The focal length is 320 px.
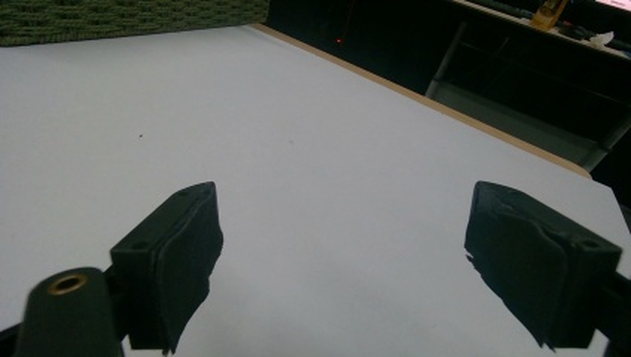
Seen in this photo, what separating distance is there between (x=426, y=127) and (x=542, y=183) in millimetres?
131

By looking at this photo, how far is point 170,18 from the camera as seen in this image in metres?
0.401

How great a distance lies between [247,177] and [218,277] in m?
0.082

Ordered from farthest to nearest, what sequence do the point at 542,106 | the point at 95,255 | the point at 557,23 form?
the point at 542,106
the point at 557,23
the point at 95,255

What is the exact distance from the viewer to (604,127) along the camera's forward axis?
1.327m

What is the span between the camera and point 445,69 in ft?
5.062

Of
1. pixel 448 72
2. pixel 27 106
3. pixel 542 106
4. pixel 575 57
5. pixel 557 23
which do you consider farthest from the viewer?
pixel 448 72

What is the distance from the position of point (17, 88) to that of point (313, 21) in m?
1.777

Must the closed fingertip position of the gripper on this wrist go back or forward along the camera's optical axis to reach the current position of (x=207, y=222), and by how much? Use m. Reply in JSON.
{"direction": "back", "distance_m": 0.028}

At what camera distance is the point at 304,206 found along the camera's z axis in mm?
218

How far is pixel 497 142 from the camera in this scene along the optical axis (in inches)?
15.39

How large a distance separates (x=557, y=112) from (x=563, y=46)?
1.929ft

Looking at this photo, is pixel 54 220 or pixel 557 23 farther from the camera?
pixel 557 23

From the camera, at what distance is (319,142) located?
0.943 feet

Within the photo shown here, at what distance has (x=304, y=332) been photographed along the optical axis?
0.150 metres

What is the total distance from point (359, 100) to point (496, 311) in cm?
26.8

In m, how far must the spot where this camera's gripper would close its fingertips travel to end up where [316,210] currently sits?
0.106

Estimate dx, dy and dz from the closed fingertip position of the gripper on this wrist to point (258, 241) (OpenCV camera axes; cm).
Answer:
(-4.1, 3.0, 7.2)

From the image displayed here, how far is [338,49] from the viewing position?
1.914m

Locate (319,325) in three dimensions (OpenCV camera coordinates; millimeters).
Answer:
(2, 70, 154)

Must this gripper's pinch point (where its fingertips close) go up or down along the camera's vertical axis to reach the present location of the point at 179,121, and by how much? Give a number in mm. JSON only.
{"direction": "up", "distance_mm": 52}

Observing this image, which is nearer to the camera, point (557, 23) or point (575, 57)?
point (575, 57)

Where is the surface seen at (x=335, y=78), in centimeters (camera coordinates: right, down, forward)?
(2.7, -13.3, 42.9)

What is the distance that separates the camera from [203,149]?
23.8 cm

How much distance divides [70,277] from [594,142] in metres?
1.788

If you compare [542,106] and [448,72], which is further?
[448,72]

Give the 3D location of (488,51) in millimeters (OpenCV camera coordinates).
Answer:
(792, -579, 1465)
